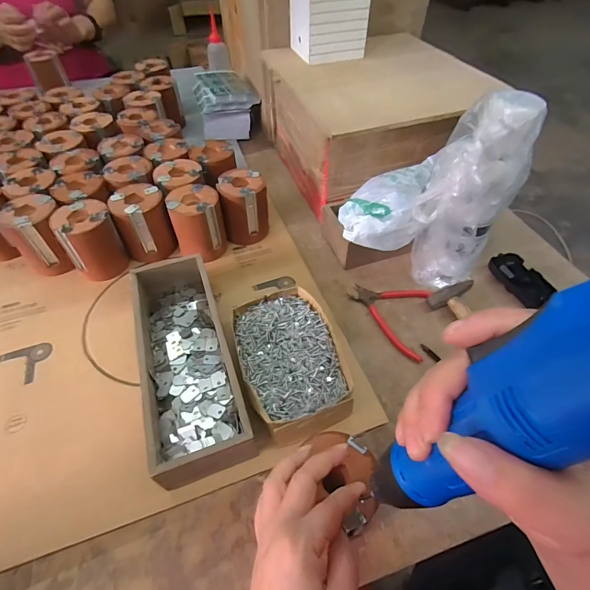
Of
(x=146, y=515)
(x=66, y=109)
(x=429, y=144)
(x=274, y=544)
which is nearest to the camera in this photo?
(x=274, y=544)

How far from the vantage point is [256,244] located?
63.0 cm

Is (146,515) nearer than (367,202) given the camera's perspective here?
Yes

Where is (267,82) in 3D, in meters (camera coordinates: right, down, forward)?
(-0.057, -0.436, 0.742)

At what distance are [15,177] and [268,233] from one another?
0.415 meters

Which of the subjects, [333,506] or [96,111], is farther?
[96,111]

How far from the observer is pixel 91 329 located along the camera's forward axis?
51.3cm

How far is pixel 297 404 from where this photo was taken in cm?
39.9

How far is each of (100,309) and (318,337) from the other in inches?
13.05

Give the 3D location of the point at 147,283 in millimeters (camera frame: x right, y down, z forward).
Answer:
(-211, -17, 516)

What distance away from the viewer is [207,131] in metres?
0.836

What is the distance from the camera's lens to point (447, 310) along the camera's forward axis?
0.540m

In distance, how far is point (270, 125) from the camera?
2.689 feet

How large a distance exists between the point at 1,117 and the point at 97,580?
0.830 metres

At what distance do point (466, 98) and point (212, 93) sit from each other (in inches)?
20.86

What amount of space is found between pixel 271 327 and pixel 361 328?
0.140 metres

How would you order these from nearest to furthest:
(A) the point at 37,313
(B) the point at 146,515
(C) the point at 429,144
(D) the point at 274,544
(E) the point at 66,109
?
(D) the point at 274,544 < (B) the point at 146,515 < (A) the point at 37,313 < (C) the point at 429,144 < (E) the point at 66,109

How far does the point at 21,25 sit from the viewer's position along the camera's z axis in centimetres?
94.0

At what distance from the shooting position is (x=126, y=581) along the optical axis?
34.5 cm

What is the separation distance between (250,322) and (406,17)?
0.683 metres

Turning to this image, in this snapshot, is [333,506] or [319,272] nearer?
[333,506]

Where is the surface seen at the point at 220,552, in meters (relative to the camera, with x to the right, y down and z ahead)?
(-0.074, 0.256, 0.360)

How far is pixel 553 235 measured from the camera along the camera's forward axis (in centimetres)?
167.4
